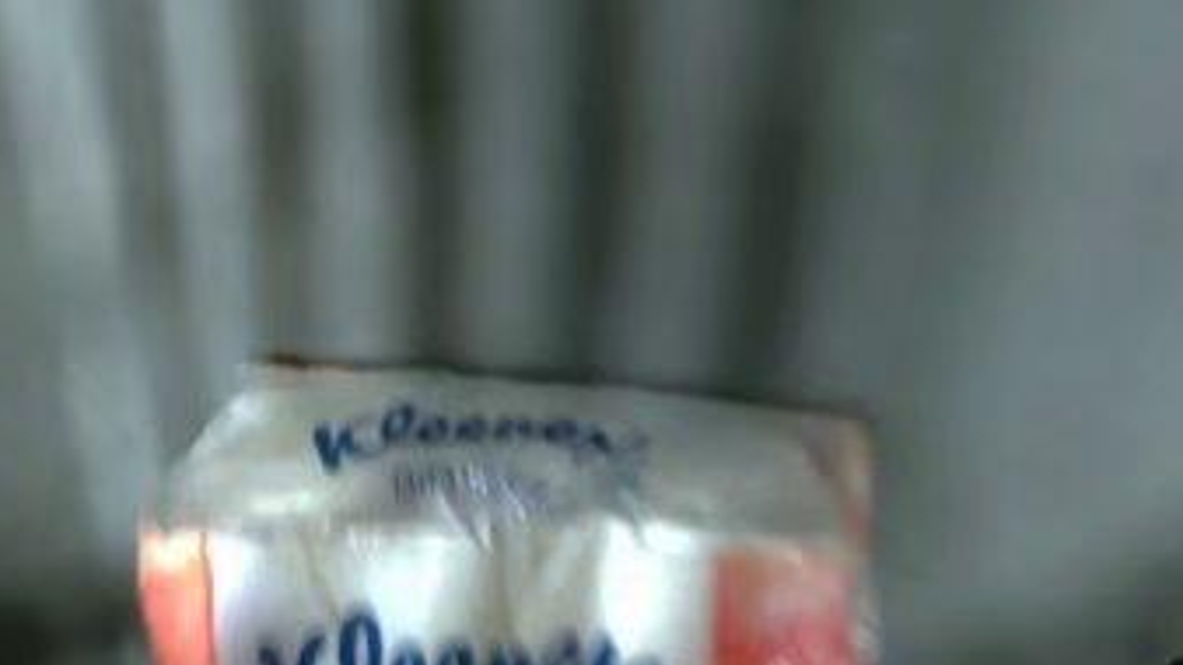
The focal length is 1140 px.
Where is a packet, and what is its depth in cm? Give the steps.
Location: (512, 600)
Edge pixels: (159, 659), (869, 659)
Size in the image = 869 - 159 = 710 px
Actual size ~ 5.1 cm
Distance from the camera = focal length * actual size / size in the image = 1140 * 5.1 / 710 = 8.2 cm
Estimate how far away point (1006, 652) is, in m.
0.10
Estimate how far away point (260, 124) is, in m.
0.09
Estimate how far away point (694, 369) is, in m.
0.10
